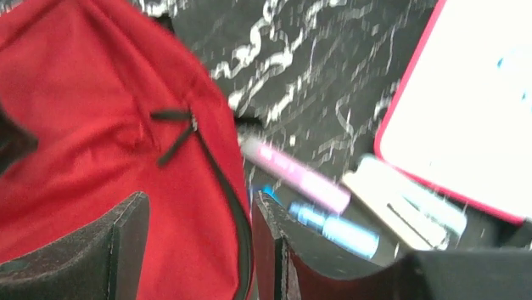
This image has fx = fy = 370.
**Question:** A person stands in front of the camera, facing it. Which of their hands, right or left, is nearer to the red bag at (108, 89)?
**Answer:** right

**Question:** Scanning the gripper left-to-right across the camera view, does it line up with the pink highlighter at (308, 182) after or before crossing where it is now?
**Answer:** after

